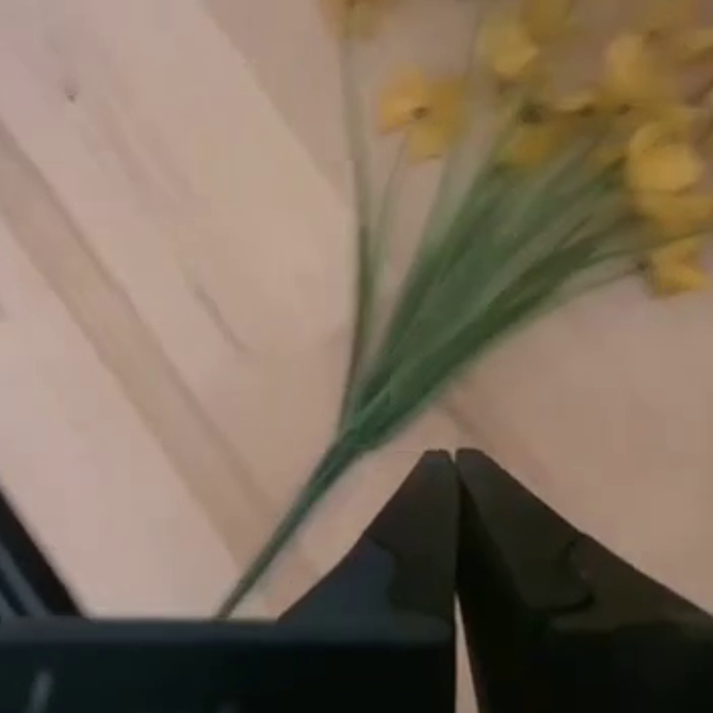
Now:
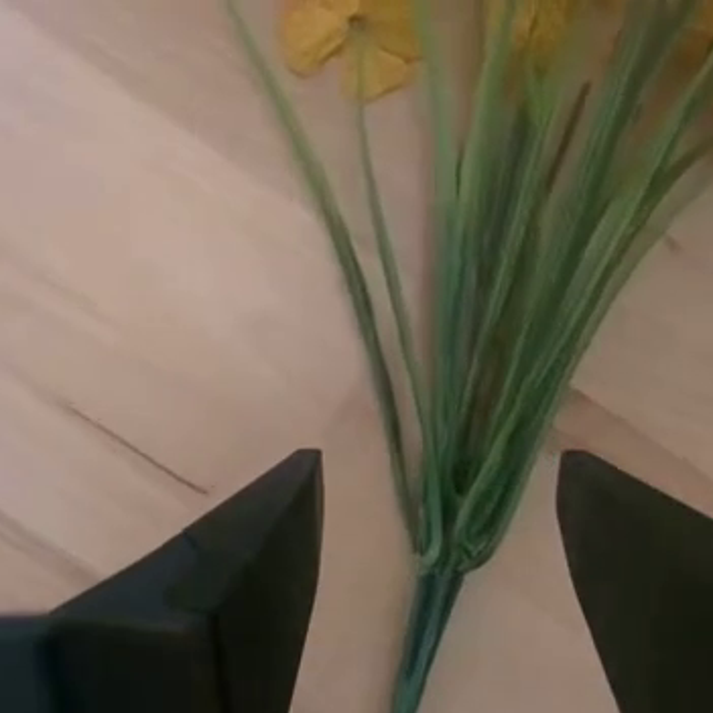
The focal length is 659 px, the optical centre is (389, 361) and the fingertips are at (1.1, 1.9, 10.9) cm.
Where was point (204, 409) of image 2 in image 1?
[263, 311]
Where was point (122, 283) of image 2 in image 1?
[243, 227]
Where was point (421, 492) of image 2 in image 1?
[353, 397]
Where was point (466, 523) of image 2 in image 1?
[365, 420]
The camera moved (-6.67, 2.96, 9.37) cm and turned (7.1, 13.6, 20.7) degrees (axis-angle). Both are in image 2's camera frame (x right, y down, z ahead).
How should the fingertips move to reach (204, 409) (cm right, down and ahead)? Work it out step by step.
In image 1: (263, 311)
Lens distortion: small
Corrected for the turn = (263, 311) rotated by (-7.1, -13.6, -20.7) degrees = (97, 472)
Disparity in x = 97 - 204 = -107 px
Pixels from centre = 97 - 389 = -292 px
Depth = (focal length · move right - pixels from centre · move ahead) / disparity = (659 · (-6.67) - (-292) · 9.37) / (-107) = (-4395.53 - (-2736.04)) / (-107) = -1659.49 / (-107) = 15.5 cm
Right of the camera = (x - centre x) · depth / focal length = (204 - 389) · 15.5 / 659 = -4.4 cm
Down from the camera = (y - centre y) · depth / focal length = (409 - 361) · 15.5 / 659 = 1.1 cm
From the fingertips = (right, down, depth) - fingertips = (-4.4, 1.1, 15.5) - (1.1, 1.9, 10.9) = (-5.5, -0.8, 4.6) cm
Between the fingers? no
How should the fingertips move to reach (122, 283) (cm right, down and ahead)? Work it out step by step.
In image 1: (243, 227)
Lens distortion: small
Corrected for the turn = (243, 227) rotated by (-7.1, -13.6, -20.7) degrees = (45, 395)
Disparity in y = 395 - 283 = 112 px
Pixels from centre = 395 - 361 = 34 px
Depth = (focal length · move down - pixels from centre · move ahead) / disparity = (659 · 2.96 - 34 · 9.37) / 112 = (1950.64 - 318.58) / 112 = 1632.06 / 112 = 14.6 cm
Right of the camera = (x - centre x) · depth / focal length = (122 - 389) · 14.6 / 659 = -5.9 cm
Down from the camera = (y - centre y) · depth / focal length = (283 - 361) · 14.6 / 659 = -1.7 cm
From the fingertips = (right, down, depth) - fingertips = (-5.9, -1.7, 14.6) - (1.1, 1.9, 10.9) = (-7.0, -3.6, 3.7) cm
Between the fingers? no
